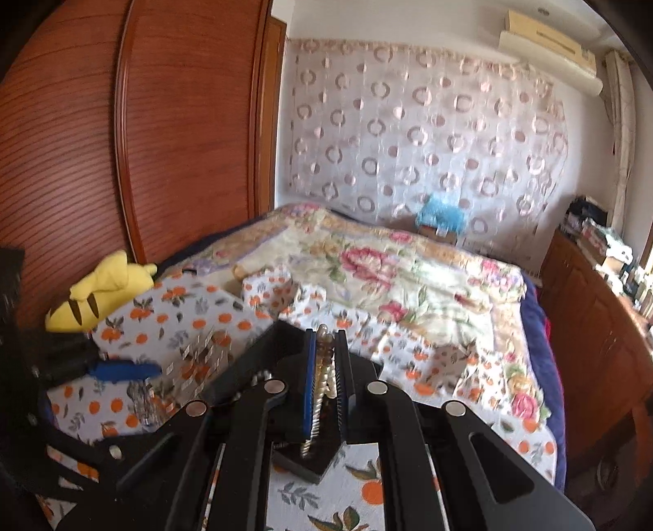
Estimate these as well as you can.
pixel of the box - (314,467)
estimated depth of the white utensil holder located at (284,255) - not in this picture
